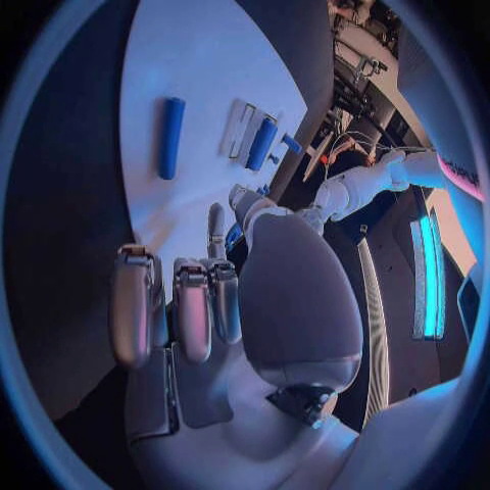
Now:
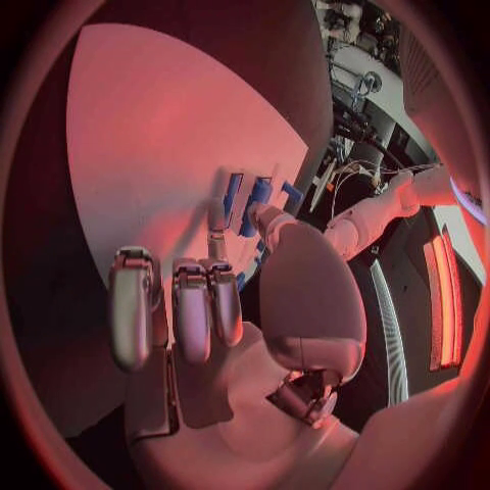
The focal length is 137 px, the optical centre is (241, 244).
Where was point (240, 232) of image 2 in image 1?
[247, 165]
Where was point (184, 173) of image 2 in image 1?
[209, 93]
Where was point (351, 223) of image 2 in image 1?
[343, 186]
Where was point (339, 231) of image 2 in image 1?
[331, 191]
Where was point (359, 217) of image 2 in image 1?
[351, 183]
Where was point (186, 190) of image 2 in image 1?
[208, 109]
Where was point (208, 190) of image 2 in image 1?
[224, 116]
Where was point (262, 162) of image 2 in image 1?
[268, 108]
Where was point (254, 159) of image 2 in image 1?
[262, 102]
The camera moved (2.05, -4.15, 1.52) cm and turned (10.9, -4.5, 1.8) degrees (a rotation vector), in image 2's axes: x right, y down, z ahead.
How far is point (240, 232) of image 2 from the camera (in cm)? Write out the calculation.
Same point in image 1: (247, 165)
Lens distortion: too large to triangulate
Estimated depth ≈ 17.8 cm
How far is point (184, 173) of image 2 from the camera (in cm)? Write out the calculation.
Same point in image 1: (209, 93)
Lens distortion: too large to triangulate
Estimated depth ≈ 9.4 cm
